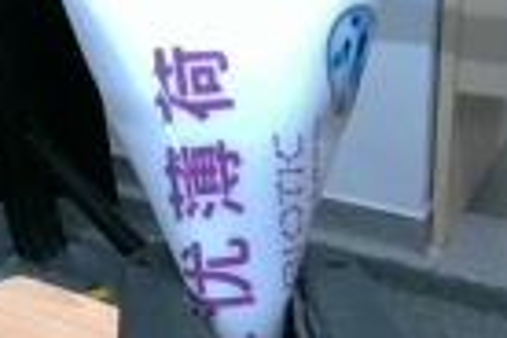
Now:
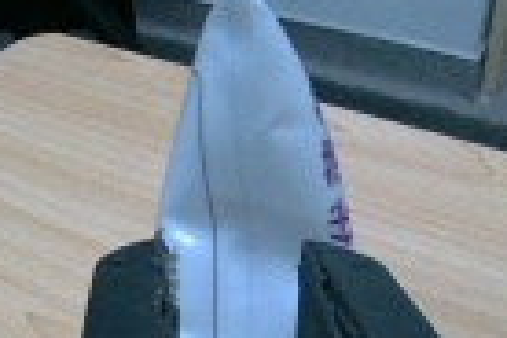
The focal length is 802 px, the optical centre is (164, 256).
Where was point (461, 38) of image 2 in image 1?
[407, 199]
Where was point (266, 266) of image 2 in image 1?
out of view
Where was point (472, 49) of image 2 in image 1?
[418, 208]
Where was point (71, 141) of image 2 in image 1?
out of view
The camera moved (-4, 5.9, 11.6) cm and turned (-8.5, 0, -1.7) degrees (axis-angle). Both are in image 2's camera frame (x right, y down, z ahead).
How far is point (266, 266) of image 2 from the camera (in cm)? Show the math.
In image 1: out of view, so can't triangulate
Depth ~ 11.6 cm
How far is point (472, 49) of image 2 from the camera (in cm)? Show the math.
In image 1: (418, 208)
Lens distortion: small
Without the rotation = (418, 208) rotated by (8.5, 0, 1.7) degrees = (426, 94)
Disparity in x = 426 - 472 = -46 px
Pixels from centre = 426 - 164 = 262 px
Depth = (focal length * move right - pixels from centre * move ahead) / disparity = (802 * (-4) - 262 * 11.6) / (-46) = (-3208 - 3039.2) / (-46) = -6247.2 / (-46) = 135.8 cm
